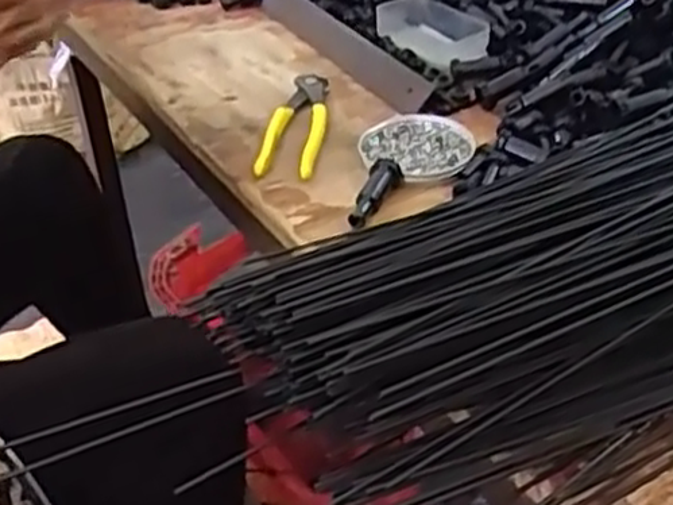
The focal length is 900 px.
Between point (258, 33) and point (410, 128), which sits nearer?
point (410, 128)

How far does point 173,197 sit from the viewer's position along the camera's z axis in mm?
2214

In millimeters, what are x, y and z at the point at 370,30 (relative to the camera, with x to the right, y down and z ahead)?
(33, -219, 892)

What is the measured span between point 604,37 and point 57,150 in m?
0.612

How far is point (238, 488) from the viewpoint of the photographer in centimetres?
93.3

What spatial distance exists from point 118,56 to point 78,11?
0.395ft

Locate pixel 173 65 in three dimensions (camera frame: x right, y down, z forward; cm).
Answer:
(-15.9, -18.3, 89.2)

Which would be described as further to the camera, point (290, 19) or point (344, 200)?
point (290, 19)

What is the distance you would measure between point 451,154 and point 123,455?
36.3 cm

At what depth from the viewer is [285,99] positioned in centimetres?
80.7

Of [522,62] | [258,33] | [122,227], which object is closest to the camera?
[522,62]

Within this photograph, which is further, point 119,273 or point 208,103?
point 119,273

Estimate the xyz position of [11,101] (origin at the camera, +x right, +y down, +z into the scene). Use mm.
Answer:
(-695, -322, 1972)

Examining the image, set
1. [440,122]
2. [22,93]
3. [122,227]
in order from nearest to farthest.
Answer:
[440,122]
[122,227]
[22,93]

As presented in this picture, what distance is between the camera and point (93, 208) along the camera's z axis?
43.50 inches

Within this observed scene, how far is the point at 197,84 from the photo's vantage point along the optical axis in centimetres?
85.4

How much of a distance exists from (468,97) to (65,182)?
51.4 centimetres

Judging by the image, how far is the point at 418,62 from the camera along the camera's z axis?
2.739ft

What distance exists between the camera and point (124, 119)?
2067 mm

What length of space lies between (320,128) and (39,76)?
135.1 cm

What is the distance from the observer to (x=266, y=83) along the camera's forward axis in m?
0.846

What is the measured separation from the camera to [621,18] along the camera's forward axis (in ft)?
2.562

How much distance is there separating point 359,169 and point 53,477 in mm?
350
